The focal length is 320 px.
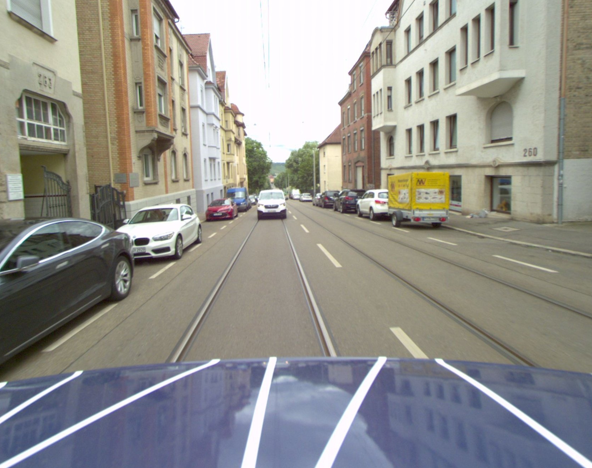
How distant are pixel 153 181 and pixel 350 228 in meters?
10.3

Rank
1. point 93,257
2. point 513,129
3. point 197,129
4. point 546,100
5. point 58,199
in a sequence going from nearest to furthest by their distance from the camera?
point 93,257 < point 58,199 < point 546,100 < point 513,129 < point 197,129

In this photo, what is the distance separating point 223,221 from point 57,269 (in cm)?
1746

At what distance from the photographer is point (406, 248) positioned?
931 cm

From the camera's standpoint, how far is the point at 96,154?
12.6 m

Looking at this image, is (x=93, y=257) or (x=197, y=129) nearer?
(x=93, y=257)

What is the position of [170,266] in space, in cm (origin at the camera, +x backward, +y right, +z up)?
(-802, -318, -80)

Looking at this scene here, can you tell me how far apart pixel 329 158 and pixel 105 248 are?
1931 inches

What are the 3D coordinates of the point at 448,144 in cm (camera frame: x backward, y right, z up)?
(-1671, 769, 459)

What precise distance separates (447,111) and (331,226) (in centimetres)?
843

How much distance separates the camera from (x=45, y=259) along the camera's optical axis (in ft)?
12.5

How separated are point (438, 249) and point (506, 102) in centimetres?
737

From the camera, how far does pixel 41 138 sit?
26.8 ft

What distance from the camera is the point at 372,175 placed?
99.8ft

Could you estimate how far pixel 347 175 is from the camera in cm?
3868

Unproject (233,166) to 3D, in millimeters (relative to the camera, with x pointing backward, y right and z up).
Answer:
(-48153, -9820, 10378)

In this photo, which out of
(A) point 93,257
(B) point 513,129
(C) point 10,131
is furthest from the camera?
(B) point 513,129

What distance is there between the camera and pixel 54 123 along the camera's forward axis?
8.65 metres

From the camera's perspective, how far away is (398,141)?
2282 cm

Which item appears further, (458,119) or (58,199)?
(458,119)

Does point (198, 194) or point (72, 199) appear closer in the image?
point (72, 199)

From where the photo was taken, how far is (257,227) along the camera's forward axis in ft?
52.2

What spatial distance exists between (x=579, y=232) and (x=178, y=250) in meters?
12.0
